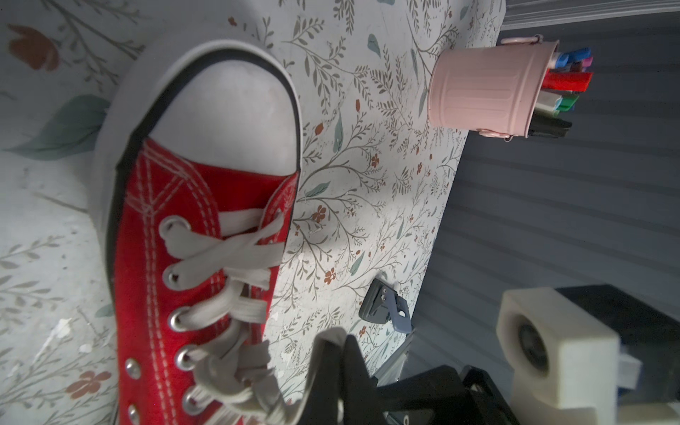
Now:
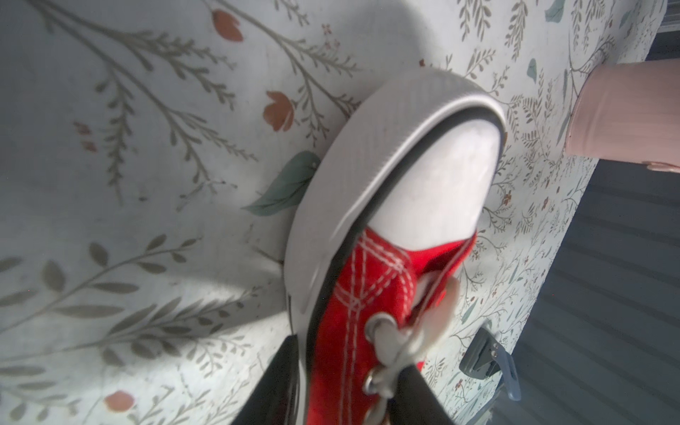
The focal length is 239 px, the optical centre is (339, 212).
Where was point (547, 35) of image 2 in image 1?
[382, 14]
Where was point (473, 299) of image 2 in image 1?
[359, 252]
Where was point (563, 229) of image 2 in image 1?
[445, 192]
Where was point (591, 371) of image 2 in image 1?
[471, 303]
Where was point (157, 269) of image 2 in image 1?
out of view
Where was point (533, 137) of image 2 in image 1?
[391, 107]
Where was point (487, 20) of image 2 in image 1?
out of view
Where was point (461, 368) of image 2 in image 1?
[360, 315]
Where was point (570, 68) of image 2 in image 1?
[416, 48]
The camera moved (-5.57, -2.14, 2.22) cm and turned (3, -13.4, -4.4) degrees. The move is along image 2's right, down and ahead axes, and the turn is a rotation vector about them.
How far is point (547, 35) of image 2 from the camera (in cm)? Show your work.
In image 1: (382, 14)
Lens distortion: small, but non-square pixels can throw off triangulation
Estimated depth ≈ 17.2 cm
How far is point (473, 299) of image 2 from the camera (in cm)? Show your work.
In image 1: (359, 252)
Lens distortion: small
Without the rotation = (359, 252) rotated by (-3, 13.4, 4.4) degrees = (414, 271)
Parallax in x = 414 - 473 = -59 px
Pixels from centre = 414 - 339 = 75 px
Depth = (focal length * move right - pixels from centre * move ahead) / parallax = (239 * (-5.57) - 75 * 2.22) / (-59) = (-1331.23 - 166.5) / (-59) = -1497.73 / (-59) = 25.4 cm
